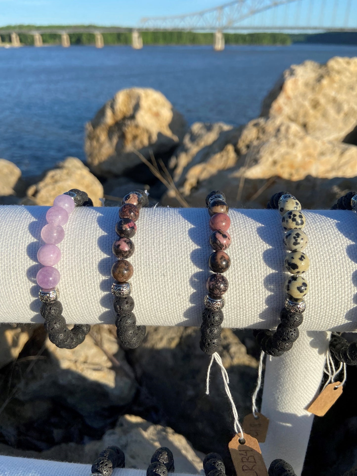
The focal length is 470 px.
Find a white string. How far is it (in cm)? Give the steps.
Position in the image: (226, 388)
Edge pixels: (212, 354), (241, 435)
Size in pixels = √((241 - 212)² + (435 - 354)²) = 86 px
Real size ≈ 3.5 cm
Distance from the camera = focal length × real size / size in pixels = 470 × 3.5 / 86 = 19.1 cm
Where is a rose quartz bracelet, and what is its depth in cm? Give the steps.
Position in the image: (53, 274)
Edge pixels: (57, 345), (59, 195)
Size in pixels = √((59 - 57)² + (345 - 195)²) = 150 px
Real size ≈ 5.7 cm
Distance from the camera = focal length × real size / size in pixels = 470 × 5.7 / 150 = 17.9 cm
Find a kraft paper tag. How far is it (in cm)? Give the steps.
Position in the image: (325, 400)
Edge pixels: (312, 412), (340, 382)
Size in pixels = √((340 - 312)² + (412 - 382)²) = 41 px
Real size ≈ 1.8 cm
Distance from the camera = focal length × real size / size in pixels = 470 × 1.8 / 41 = 20.6 cm
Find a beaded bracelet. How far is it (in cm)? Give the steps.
Position in the image: (218, 268)
Edge pixels: (211, 354), (219, 191)
Size in pixels = √((219 - 211)² + (354 - 191)²) = 163 px
Real size ≈ 6.0 cm
Distance from the camera = focal length × real size / size in pixels = 470 × 6.0 / 163 = 17.3 cm
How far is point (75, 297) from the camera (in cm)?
17.8
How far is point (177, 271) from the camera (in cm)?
17.4
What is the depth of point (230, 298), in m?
0.175
